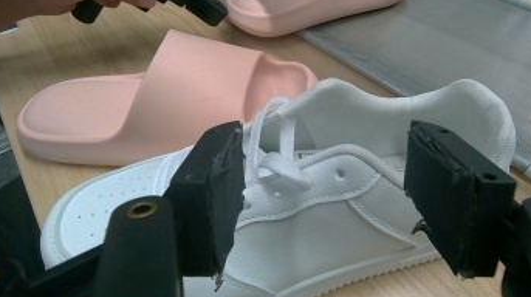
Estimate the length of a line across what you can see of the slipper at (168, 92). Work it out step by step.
Real size ≈ 21.4 cm
Edges: (29, 151), (263, 53)
Apparent size = √((263 − 29)² + (151 − 53)²) = 254 px
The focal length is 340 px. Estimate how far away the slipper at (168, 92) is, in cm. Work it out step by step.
Distance = focal length × real size / apparent size = 340 × 21.4 / 254 = 28.6 cm
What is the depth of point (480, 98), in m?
0.183
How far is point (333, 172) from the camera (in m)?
0.152
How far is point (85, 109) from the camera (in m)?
0.283
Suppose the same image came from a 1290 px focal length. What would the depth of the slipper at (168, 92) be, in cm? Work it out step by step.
Distance = focal length × real size / apparent size = 1290 × 21.4 / 254 = 108.7 cm
